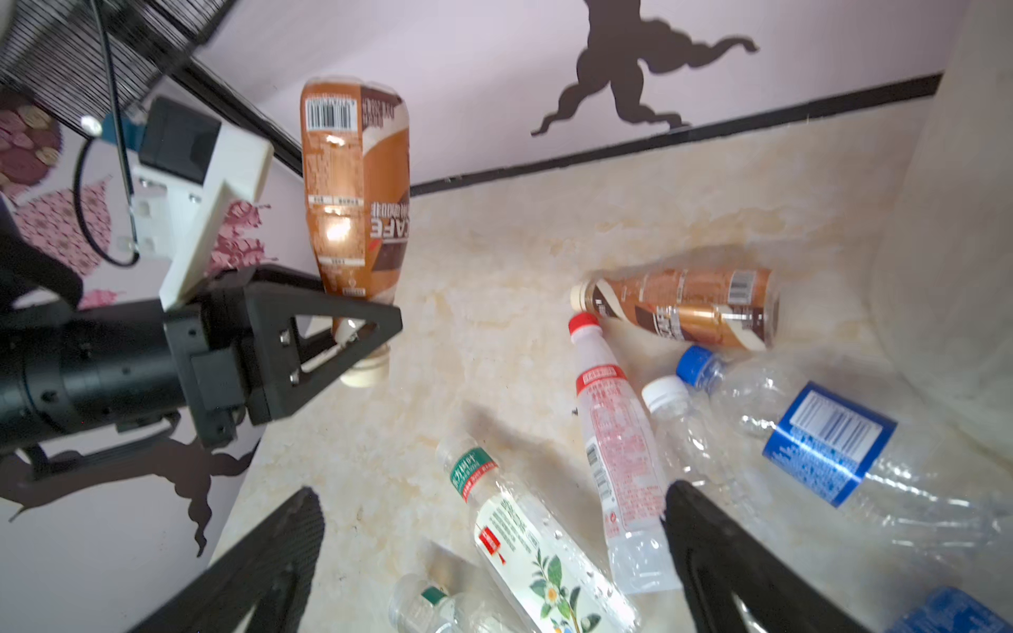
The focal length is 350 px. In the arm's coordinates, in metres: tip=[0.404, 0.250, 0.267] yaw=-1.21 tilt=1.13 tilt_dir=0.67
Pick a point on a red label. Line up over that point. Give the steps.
Red label: pixel (603, 372)
Going straight down, the gripper lands at: (640, 526)
Error right in the picture ≈ -0.010 m
Error up in the picture ≈ 0.104 m
Picture right, in the arm's axes = (cos(yaw), sin(yaw)) = (cos(-1.21), sin(-1.21)) = (0.353, -0.936)
Picture up, in the arm's axes = (-sin(yaw), cos(yaw)) = (0.936, 0.353)
Move = error right × picture right + error up × picture up = -0.010 × (0.353, -0.936) + 0.104 × (0.936, 0.353) = (0.094, 0.046) m
New position = tip + move = (0.404, 0.250) + (0.094, 0.046) = (0.498, 0.296) m
Length of the move = √(0.094² + 0.046²) = 0.105 m
Lined up before the move (within 0.02 m)? 0.105 ≥ 0.02, so no
